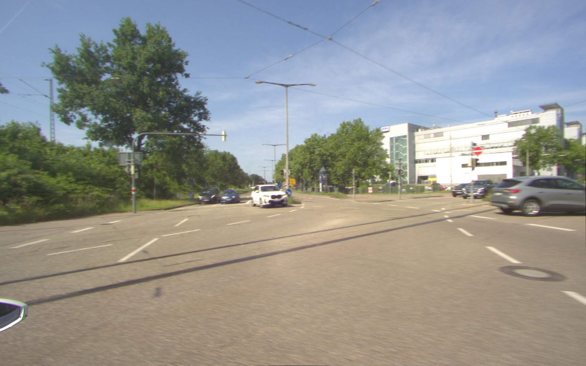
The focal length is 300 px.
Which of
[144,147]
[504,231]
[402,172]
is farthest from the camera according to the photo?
[144,147]

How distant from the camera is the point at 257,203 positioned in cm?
2285

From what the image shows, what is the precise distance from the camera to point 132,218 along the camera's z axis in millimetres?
16893

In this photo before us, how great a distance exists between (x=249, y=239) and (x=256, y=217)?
20.7 feet

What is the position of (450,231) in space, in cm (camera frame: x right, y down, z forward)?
(486, 128, 925)

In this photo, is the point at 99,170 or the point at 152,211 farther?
the point at 99,170

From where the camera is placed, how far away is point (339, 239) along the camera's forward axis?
8.18 m

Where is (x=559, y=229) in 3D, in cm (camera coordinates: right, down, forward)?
(821, 122, 926)

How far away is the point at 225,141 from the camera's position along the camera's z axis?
25.0 m

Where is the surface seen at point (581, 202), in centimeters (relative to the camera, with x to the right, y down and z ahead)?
(1162, 55, 1209)

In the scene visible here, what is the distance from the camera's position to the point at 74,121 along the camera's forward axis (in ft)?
109

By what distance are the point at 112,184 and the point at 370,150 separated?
4793 centimetres

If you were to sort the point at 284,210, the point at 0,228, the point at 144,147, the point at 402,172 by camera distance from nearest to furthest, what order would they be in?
the point at 0,228 → the point at 284,210 → the point at 402,172 → the point at 144,147

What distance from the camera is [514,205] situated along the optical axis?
12464 millimetres

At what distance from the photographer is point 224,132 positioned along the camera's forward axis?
82.2 ft

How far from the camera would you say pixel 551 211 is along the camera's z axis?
1244cm

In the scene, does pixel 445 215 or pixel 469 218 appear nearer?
pixel 469 218

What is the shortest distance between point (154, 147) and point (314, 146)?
37.4m

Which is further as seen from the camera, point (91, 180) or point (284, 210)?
point (91, 180)

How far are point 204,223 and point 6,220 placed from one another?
930 centimetres

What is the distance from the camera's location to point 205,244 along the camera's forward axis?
7973 mm

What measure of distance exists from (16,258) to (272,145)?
55.8 metres

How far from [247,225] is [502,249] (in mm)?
8037
